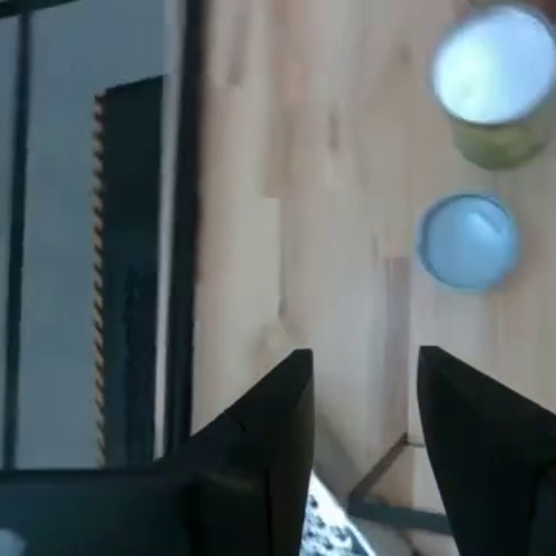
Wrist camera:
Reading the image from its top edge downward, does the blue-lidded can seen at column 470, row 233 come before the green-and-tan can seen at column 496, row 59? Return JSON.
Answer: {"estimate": "no"}
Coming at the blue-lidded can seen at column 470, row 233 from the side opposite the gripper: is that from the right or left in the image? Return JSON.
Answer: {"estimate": "right"}
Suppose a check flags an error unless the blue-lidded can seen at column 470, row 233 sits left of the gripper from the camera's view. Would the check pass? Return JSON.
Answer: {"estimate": "no"}
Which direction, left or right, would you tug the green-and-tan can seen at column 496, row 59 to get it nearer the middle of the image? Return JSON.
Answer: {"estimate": "left"}
